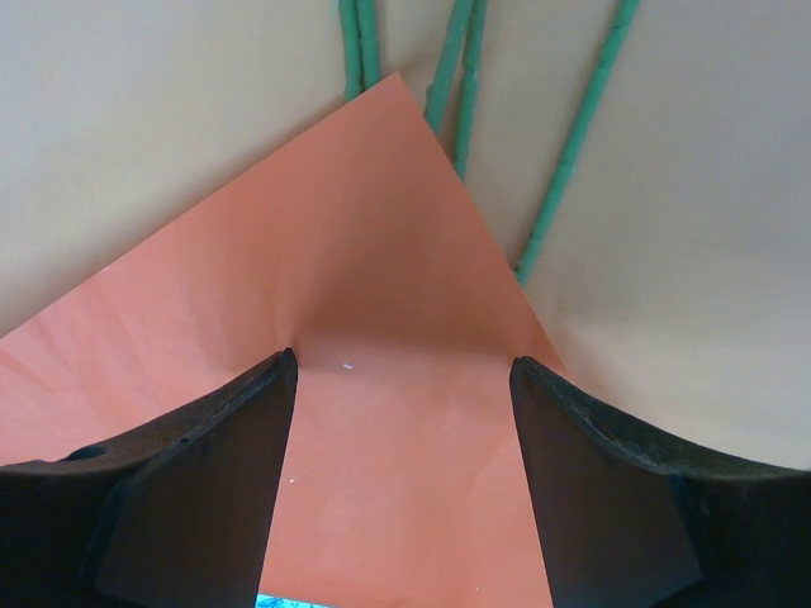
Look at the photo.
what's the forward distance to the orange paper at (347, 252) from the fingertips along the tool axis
2.9 centimeters
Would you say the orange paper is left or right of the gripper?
left
